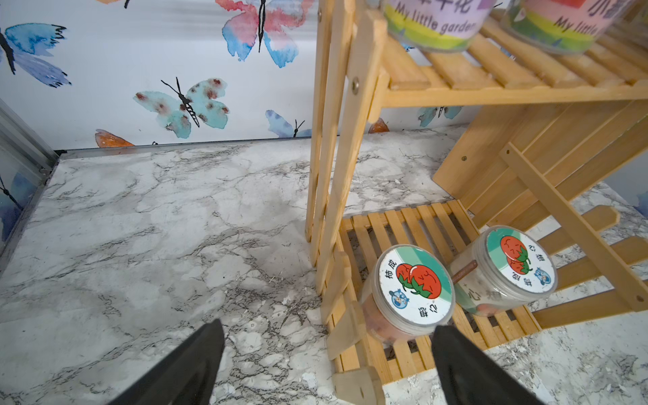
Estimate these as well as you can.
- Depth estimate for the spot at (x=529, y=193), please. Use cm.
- 30.7cm.
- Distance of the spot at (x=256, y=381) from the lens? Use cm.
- 25.7cm.
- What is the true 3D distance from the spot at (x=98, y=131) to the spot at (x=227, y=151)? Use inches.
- 8.6in.
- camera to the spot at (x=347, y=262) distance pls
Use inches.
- 6.6in.
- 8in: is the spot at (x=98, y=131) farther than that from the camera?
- Yes.
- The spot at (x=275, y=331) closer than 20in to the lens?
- Yes.
